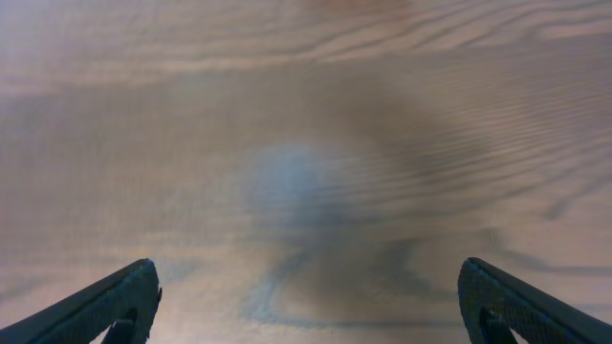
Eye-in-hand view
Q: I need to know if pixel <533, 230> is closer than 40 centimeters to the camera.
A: yes
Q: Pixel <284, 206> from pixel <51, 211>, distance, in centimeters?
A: 18.4
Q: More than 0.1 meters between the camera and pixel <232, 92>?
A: yes
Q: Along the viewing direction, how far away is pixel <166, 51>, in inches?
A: 12.4
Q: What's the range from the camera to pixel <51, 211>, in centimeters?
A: 24.1
